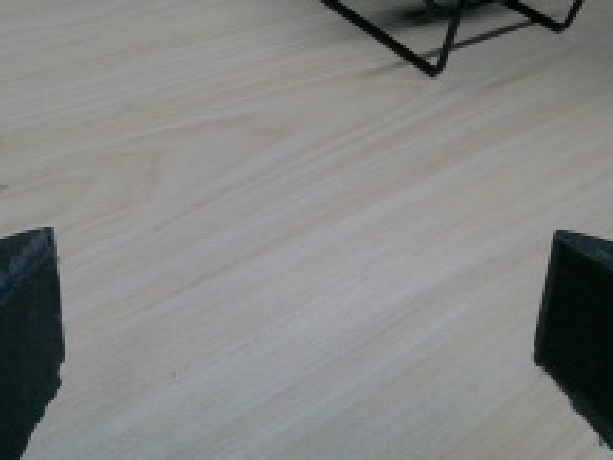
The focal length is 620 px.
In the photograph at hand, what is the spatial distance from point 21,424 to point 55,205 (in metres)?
0.146

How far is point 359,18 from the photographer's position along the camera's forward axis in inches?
13.18

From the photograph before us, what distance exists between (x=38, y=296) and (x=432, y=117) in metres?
0.228

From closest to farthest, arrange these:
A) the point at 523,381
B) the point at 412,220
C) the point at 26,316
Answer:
the point at 26,316, the point at 523,381, the point at 412,220

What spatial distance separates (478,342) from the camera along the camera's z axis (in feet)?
0.660

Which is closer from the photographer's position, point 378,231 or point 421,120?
point 378,231

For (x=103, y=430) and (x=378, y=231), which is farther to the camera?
(x=378, y=231)

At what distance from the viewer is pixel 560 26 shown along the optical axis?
1.189 feet

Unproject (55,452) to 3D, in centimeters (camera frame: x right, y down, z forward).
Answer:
(-6.5, 5.8, 15.4)

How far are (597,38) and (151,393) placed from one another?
0.322 metres

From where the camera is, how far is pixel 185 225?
0.216 metres

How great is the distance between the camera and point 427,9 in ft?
1.174

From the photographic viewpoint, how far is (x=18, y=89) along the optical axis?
255 millimetres

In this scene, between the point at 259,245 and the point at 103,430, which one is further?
the point at 259,245

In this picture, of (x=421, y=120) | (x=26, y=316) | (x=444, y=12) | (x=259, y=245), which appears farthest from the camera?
(x=444, y=12)

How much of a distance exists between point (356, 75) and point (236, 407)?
184 millimetres

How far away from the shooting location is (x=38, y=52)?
27.7 cm

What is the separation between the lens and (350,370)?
0.611ft

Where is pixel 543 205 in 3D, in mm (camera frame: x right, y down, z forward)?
(93, -10, 253)

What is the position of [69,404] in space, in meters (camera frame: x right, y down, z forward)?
(-0.065, 0.048, 0.164)

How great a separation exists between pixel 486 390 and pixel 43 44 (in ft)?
0.795

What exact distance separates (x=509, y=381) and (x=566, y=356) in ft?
0.335

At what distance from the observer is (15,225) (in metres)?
0.204
